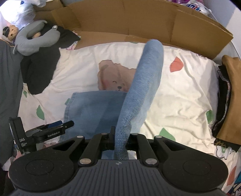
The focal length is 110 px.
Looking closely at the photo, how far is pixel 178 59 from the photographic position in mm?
395

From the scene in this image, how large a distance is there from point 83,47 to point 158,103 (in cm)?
45.8

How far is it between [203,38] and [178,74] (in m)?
0.19

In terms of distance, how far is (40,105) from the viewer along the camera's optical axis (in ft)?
1.50

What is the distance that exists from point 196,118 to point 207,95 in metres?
0.10

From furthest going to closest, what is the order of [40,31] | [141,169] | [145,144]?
[40,31] > [145,144] > [141,169]

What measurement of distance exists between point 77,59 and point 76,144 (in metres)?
0.49

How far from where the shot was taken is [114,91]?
1.215 ft

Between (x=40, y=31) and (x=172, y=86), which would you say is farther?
(x=40, y=31)

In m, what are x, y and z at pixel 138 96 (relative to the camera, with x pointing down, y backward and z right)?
(-0.007, -0.121, 0.020)

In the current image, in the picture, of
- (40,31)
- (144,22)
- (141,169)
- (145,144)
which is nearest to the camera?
(141,169)

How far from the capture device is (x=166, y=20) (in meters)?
0.32

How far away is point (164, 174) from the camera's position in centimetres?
4.5

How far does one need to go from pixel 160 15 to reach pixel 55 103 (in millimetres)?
560

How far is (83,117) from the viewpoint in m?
0.36

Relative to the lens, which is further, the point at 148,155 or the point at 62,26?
the point at 62,26

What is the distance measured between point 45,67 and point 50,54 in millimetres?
66

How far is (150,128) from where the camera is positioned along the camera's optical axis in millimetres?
359

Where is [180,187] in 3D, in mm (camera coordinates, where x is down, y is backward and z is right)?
(37, -35, 27)

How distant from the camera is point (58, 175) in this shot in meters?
0.04

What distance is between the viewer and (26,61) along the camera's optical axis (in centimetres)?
42.7

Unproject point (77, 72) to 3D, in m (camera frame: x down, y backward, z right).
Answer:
(-0.132, -0.461, -0.182)

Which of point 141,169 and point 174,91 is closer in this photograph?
point 141,169
